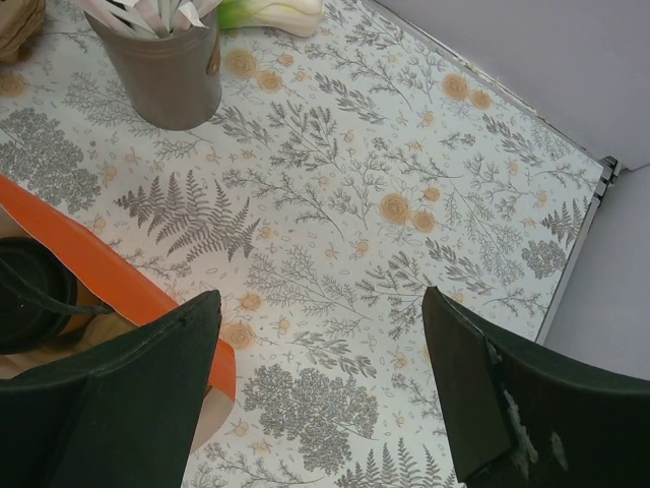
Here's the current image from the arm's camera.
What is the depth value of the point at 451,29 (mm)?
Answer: 545 millimeters.
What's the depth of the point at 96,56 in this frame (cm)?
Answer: 45.5 centimeters.
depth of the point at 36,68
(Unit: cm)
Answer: 43.9 centimeters.
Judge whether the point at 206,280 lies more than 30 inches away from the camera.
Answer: No.
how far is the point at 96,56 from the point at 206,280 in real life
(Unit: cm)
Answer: 28.9 centimeters.
